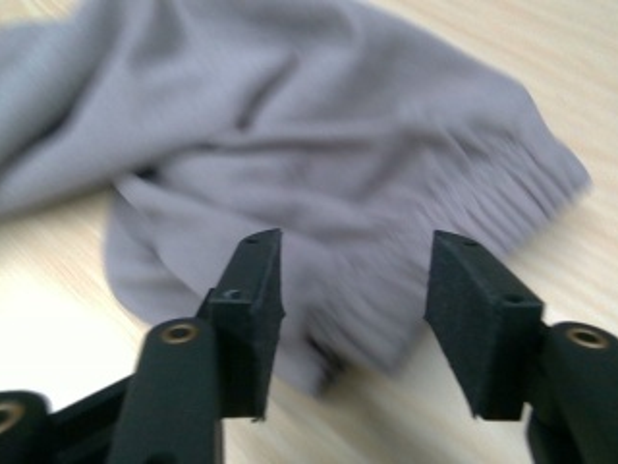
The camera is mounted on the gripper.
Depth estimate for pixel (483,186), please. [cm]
16.2 cm
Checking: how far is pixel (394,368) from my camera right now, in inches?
5.2 in
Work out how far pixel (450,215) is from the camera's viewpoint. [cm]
15.9 cm
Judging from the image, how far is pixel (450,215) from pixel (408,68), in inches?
2.8 in
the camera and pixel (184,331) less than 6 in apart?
yes
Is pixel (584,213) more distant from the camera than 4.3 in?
yes
